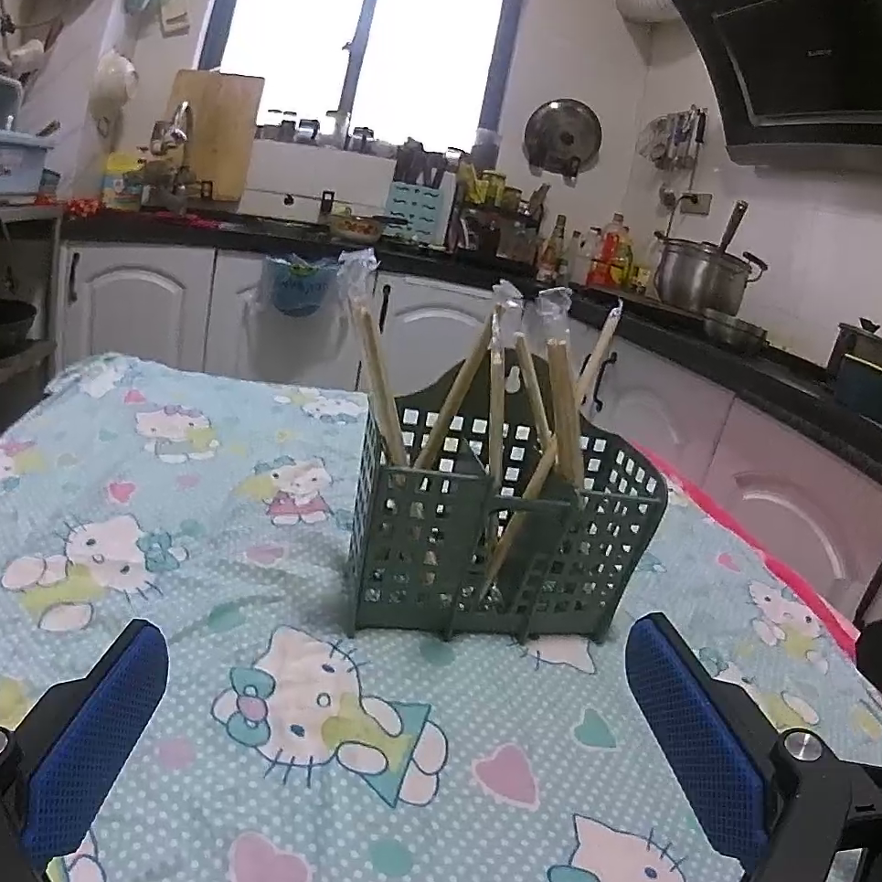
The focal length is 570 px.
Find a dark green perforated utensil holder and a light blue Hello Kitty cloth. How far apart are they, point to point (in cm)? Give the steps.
Dark green perforated utensil holder: pixel (427, 530), depth: about 29.8 cm
Light blue Hello Kitty cloth: pixel (371, 839), depth: about 19.5 cm
Difference across the image: about 12.2 cm
Depth difference = 29.8 - 19.5 = 10.3 cm
Straight-line distance = sqrt(difference across the image^2 + depth difference^2) = sqrt(12.2^2 + 10.3^2) = 16.0 cm
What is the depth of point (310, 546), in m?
0.391
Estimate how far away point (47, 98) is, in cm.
116.5
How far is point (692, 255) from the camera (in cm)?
108.4
